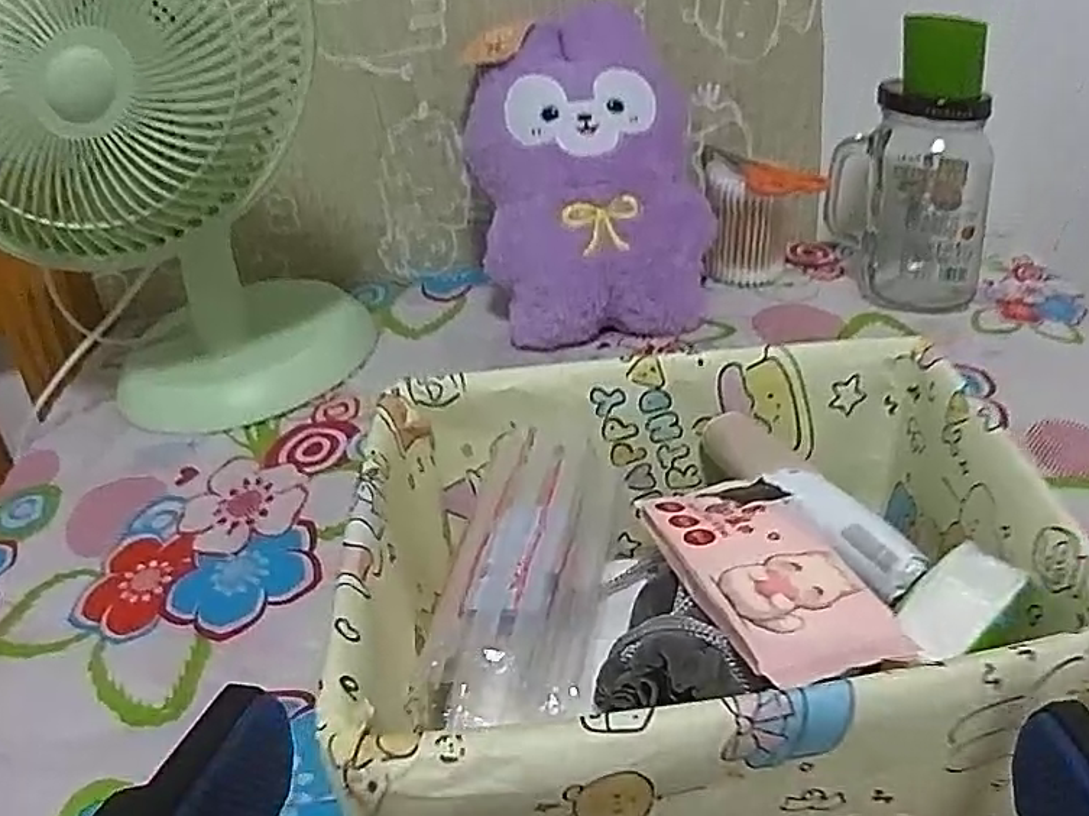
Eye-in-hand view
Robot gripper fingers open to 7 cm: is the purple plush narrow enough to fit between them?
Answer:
nope
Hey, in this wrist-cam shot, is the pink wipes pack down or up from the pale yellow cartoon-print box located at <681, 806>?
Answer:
up
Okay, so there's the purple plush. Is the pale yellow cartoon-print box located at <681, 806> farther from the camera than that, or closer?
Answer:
closer
